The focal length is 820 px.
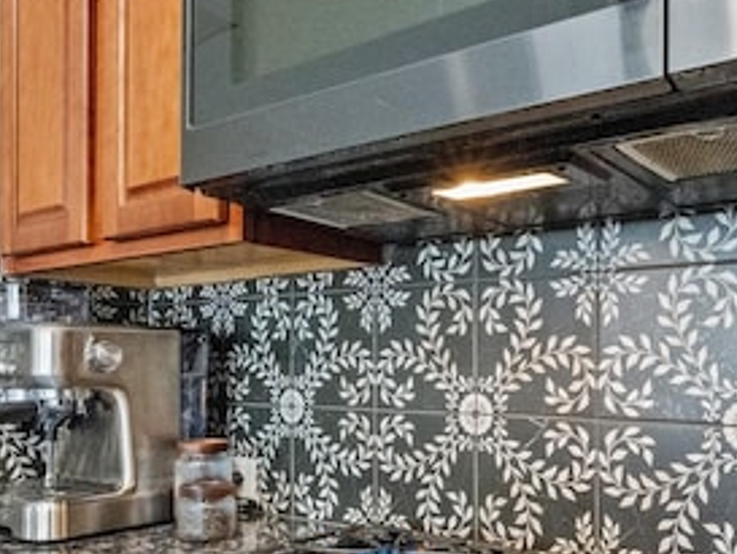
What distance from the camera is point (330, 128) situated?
842mm

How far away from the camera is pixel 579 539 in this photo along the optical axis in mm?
1013

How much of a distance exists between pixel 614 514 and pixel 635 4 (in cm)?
63

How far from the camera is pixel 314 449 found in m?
1.35

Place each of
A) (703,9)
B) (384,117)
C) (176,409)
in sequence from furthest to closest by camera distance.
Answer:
1. (176,409)
2. (384,117)
3. (703,9)

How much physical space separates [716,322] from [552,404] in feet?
0.80

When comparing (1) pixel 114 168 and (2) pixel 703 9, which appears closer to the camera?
(2) pixel 703 9

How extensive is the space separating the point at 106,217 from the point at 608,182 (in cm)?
74

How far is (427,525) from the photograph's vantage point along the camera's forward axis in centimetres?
118

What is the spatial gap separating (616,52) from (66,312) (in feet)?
4.13

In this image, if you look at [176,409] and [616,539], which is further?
[176,409]

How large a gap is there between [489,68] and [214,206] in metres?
0.49

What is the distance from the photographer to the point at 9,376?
130 centimetres

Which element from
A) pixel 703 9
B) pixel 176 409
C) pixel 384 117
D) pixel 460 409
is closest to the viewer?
pixel 703 9

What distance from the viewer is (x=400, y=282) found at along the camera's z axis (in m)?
1.25

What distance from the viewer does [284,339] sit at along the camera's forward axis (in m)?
1.42

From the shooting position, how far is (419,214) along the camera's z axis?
1.06 m

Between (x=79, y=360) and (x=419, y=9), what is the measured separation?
31.2 inches

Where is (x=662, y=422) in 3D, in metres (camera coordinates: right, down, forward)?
(0.36, 0.18, 0.95)

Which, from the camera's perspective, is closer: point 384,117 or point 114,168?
point 384,117

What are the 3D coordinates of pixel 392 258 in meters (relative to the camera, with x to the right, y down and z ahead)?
(0.04, -0.03, 1.27)

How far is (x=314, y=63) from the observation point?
88cm

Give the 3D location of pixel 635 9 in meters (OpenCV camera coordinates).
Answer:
(0.20, -0.20, 0.62)
